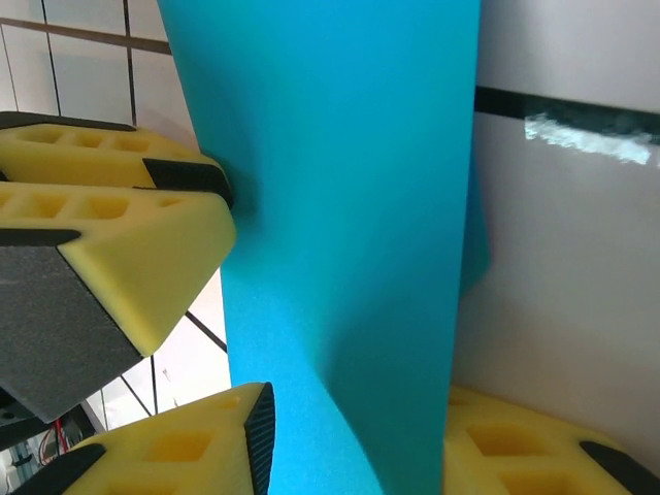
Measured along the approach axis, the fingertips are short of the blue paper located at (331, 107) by 2 centimeters.
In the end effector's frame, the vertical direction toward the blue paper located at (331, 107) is up.
